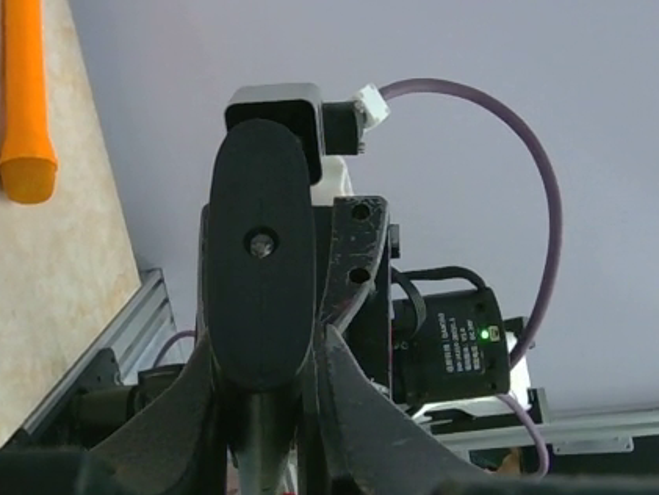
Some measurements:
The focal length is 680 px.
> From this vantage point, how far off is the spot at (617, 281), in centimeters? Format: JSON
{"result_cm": 88.2}
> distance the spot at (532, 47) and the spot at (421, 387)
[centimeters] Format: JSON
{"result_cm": 57.8}
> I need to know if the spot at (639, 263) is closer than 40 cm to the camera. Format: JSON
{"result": false}
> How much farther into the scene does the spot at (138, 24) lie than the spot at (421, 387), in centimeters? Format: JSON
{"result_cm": 46.8}
